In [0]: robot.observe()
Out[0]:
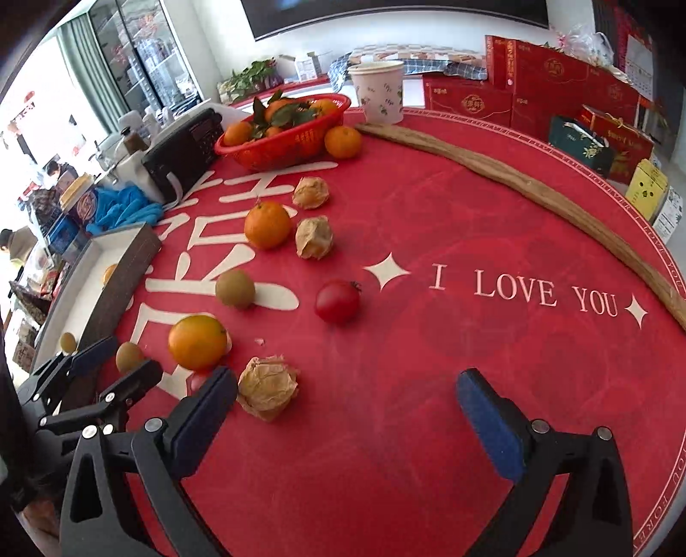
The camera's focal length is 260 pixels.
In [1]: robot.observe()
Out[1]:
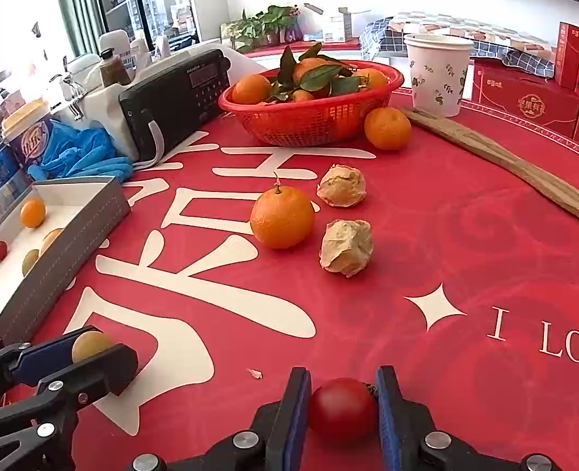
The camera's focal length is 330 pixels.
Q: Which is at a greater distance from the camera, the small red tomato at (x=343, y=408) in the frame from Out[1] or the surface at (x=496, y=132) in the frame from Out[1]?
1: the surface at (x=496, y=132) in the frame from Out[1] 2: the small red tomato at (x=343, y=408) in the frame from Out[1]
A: 1
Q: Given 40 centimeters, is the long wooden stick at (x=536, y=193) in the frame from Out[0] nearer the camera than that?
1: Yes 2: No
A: 1
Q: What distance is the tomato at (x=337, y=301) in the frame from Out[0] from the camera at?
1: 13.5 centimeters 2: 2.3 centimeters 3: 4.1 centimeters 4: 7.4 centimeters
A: 1
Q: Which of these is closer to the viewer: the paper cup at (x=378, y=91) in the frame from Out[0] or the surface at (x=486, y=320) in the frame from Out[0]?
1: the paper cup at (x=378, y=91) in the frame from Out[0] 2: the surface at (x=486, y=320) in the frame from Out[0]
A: 2
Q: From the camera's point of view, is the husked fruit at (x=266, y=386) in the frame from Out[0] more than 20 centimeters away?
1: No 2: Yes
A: 1
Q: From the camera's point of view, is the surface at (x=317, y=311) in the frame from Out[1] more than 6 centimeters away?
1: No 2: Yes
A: 2
